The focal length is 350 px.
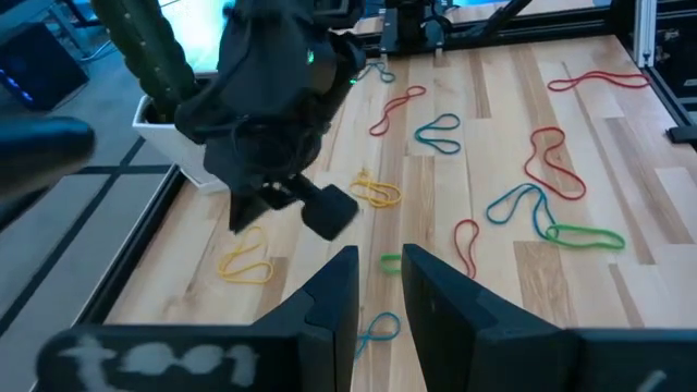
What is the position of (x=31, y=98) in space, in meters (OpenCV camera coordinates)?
(-2.337, -0.737, 2.551)

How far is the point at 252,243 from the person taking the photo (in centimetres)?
47.2

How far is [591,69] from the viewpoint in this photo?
57.8 cm

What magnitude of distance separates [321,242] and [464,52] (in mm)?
480

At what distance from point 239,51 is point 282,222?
296 mm

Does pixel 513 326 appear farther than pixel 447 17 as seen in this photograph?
No

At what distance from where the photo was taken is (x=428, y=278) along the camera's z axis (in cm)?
8.1

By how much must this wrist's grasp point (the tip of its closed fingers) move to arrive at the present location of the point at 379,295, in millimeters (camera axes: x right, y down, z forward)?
(22, 88, 282)

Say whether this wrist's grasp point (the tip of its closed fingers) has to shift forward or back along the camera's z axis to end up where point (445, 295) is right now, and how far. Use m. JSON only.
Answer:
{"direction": "back", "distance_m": 0.038}

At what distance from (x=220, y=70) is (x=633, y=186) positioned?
18.60 inches

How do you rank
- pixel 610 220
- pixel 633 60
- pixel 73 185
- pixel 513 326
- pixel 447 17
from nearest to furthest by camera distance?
pixel 513 326 < pixel 610 220 < pixel 633 60 < pixel 447 17 < pixel 73 185

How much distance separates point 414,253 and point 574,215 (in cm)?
39.6

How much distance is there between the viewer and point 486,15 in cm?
73.6

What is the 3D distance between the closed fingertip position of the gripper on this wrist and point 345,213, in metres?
0.206

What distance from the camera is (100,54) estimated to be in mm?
3243

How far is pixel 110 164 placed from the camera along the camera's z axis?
2.095m

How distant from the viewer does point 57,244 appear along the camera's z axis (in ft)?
5.724

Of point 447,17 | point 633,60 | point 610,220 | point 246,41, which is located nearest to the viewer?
point 246,41

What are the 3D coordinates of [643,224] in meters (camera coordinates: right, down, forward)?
(0.324, 0.028, 0.387)

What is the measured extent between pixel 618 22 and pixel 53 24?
3.999 m

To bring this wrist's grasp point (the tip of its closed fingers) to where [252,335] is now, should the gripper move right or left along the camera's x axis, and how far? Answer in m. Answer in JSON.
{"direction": "left", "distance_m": 0.020}

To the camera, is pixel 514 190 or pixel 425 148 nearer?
pixel 514 190

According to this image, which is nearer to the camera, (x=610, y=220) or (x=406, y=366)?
(x=406, y=366)

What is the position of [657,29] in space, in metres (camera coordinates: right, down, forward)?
(0.539, -0.298, 0.615)

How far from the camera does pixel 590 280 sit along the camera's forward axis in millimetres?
359

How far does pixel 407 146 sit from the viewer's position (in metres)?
0.537

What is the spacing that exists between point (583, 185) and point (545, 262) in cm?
12.7
